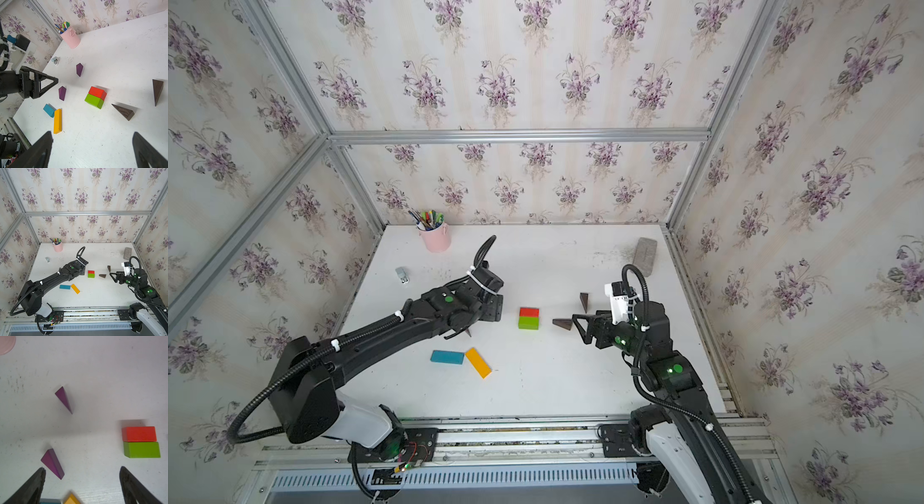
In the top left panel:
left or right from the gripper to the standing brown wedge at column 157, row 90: right
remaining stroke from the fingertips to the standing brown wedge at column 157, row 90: 155 millimetres
